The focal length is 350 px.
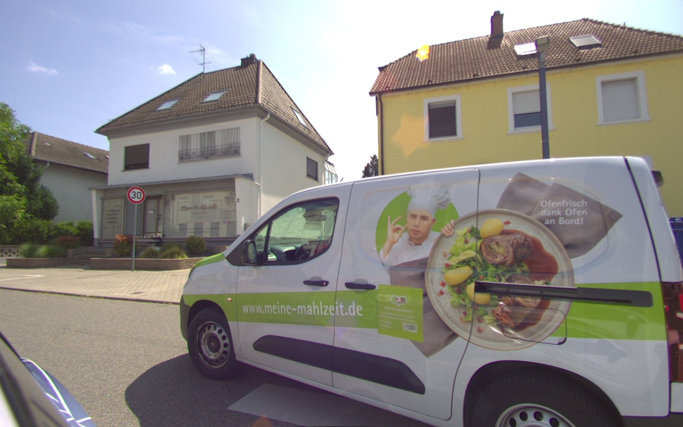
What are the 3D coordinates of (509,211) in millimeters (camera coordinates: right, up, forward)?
(946, 6, 1937)

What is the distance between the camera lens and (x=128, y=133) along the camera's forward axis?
2037 centimetres

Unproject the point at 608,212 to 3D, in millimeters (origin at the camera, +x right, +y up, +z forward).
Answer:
(1283, -3, 1674)

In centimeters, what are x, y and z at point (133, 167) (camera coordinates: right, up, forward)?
(-1197, 257, 2102)

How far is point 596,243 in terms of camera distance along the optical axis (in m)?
1.66

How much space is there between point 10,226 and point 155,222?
9.42m

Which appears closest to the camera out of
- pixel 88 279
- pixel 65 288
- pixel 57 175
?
pixel 65 288

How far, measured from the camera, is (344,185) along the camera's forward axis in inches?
108

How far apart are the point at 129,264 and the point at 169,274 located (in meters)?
2.39

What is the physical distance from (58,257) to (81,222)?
12093 mm

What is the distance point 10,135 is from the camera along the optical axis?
20662 millimetres

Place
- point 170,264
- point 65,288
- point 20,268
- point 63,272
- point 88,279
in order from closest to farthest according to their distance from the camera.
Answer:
point 65,288
point 88,279
point 170,264
point 63,272
point 20,268

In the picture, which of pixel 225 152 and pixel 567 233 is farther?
pixel 225 152

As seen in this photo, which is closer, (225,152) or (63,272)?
(63,272)

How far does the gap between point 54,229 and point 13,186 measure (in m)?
3.06

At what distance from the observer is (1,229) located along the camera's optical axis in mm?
19311

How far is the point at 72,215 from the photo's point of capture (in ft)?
82.7

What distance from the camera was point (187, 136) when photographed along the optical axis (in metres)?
19.0

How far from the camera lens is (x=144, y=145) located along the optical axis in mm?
20105

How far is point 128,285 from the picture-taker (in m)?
9.52

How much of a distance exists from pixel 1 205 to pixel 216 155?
1205 cm

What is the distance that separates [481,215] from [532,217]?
256mm
